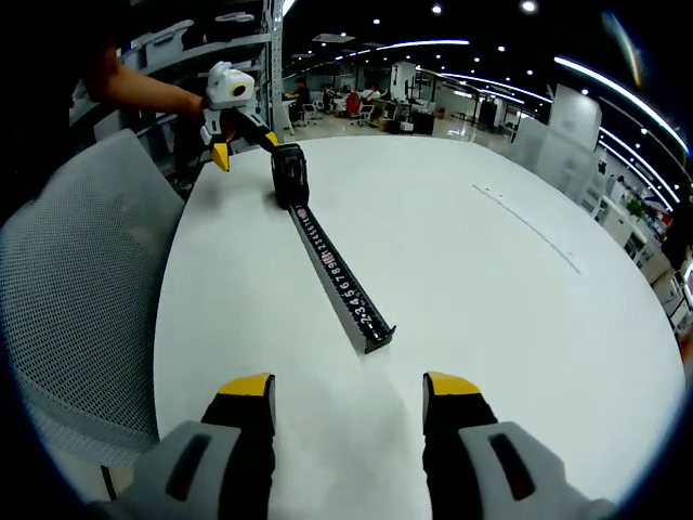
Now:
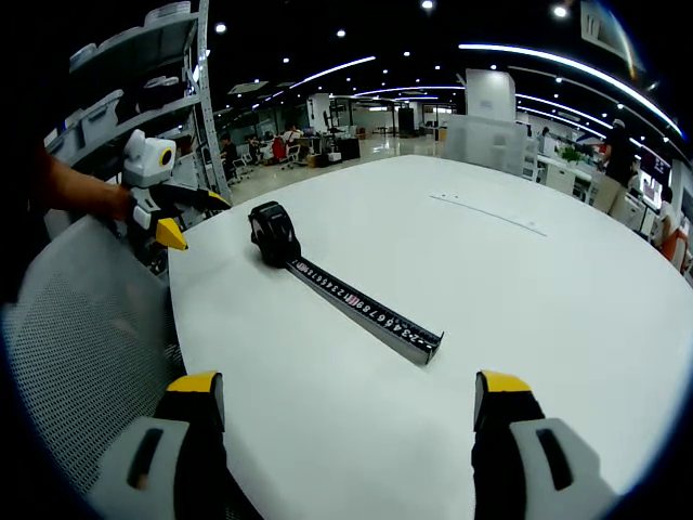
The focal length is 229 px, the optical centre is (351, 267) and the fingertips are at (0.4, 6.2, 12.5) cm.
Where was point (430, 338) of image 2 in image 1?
[381, 327]
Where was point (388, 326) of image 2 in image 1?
[345, 296]
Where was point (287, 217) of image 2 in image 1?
[303, 161]
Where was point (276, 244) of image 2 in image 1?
[285, 184]
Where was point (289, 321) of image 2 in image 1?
[264, 259]
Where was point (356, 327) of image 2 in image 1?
[319, 285]
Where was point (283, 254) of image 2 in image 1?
[290, 196]
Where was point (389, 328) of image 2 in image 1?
[345, 299]
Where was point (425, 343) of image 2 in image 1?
[373, 329]
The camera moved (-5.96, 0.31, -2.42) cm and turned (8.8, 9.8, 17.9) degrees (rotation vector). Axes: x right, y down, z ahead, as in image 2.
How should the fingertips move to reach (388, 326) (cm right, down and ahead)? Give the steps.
In image 1: (345, 296)
Lens distortion: small
Corrected for the turn = (345, 296) rotated by (-8.8, -9.8, -17.9) degrees = (320, 340)
Shift in x = 320 − 388 = -68 px
Pixels from centre = 320 − 351 = -31 px
Depth = (focal length × move right − pixels from centre × move ahead) ÷ shift = (229 × (-5.96) − (-31) × (-2.42)) ÷ (-68) = (-1364.84 − 75.02) ÷ (-68) = -1439.86 ÷ (-68) = 21.2 cm
Right of the camera ≈ 3.5 cm
Down from the camera ≈ 5.6 cm
Offset = (right, down, depth) − fingertips = (3.5, 5.6, 21.2) − (0.4, 6.2, 12.5) = (3.1, -0.6, 8.7) cm
If I closed now, would that point be between the fingertips? no
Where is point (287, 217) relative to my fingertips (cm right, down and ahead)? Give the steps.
In image 1: (303, 161)
Lens distortion: too large to triangulate
Depth by eye ≈ 31.3 cm
Right of the camera ≈ -9.1 cm
Down from the camera ≈ -7.2 cm
Offset = (right, down, depth) − fingertips = (-9.1, -7.2, 31.3) − (0.4, 6.2, 12.5) = (-9.5, -13.4, 18.8) cm
If I closed now, would that point be between the fingertips? no
